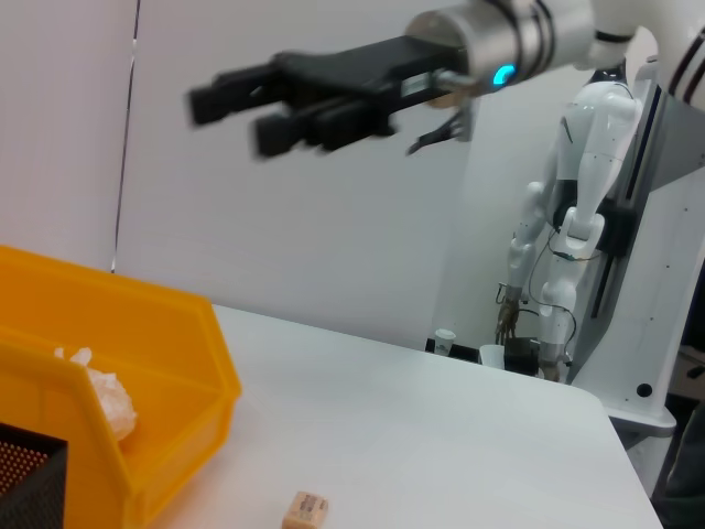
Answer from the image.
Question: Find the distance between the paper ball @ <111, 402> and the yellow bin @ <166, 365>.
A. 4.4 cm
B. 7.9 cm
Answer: A.

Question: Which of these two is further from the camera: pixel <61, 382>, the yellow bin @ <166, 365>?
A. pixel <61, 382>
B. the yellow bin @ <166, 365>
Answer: B.

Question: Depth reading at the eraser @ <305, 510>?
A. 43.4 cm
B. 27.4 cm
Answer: A.

